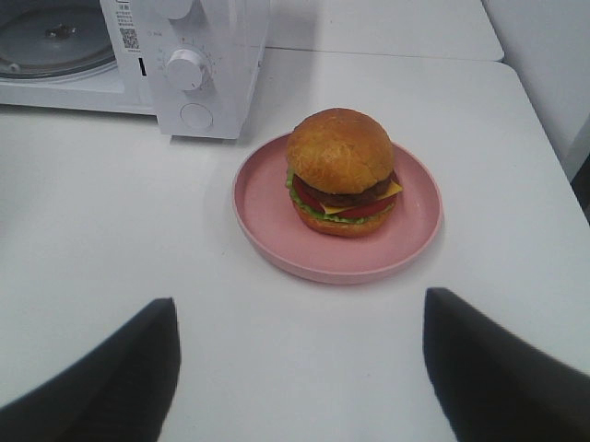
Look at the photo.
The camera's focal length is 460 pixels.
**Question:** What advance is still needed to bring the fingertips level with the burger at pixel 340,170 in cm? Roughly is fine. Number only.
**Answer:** 28

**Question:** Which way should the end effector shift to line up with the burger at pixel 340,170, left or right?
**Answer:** right

